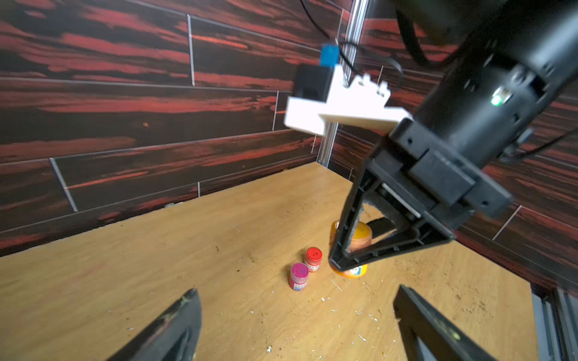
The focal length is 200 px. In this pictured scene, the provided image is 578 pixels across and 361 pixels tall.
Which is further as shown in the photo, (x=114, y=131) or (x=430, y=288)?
(x=430, y=288)

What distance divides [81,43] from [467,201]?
0.477 metres

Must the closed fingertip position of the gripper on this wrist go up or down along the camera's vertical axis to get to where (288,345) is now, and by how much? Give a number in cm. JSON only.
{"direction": "down", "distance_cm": 17.1}

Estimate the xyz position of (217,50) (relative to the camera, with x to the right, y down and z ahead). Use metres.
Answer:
(-0.162, -0.253, 0.413)

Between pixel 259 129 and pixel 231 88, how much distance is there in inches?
5.38

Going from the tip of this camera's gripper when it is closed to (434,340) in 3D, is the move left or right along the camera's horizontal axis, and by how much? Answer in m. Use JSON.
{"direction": "right", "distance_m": 0.049}

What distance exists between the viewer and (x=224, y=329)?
11.68 inches

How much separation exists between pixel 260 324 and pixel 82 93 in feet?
1.412

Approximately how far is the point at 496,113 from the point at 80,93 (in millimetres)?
489

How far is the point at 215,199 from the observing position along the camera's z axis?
53.8cm

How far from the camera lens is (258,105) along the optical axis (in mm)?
542

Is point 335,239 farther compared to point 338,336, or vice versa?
point 338,336

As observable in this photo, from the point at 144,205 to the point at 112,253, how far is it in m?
0.119

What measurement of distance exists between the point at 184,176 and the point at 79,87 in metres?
0.228

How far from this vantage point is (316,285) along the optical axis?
38.2 centimetres

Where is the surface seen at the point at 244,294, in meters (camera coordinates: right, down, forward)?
(-0.087, 0.177, 0.344)

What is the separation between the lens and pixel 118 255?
360 millimetres

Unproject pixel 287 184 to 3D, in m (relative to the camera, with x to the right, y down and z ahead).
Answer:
(-0.028, 0.006, 0.658)

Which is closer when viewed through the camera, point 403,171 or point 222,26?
point 403,171

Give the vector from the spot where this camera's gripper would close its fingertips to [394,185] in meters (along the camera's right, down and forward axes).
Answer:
(0.058, -0.049, 0.025)

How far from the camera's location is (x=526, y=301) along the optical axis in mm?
435

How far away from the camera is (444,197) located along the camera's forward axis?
106 millimetres

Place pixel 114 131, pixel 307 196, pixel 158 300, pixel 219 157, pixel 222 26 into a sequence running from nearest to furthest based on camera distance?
pixel 158 300 → pixel 114 131 → pixel 222 26 → pixel 219 157 → pixel 307 196

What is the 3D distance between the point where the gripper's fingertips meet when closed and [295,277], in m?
0.276

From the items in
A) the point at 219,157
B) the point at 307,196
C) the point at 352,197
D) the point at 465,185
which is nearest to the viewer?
the point at 465,185

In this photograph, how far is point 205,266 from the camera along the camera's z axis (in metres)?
0.372

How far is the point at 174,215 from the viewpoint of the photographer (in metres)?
0.461
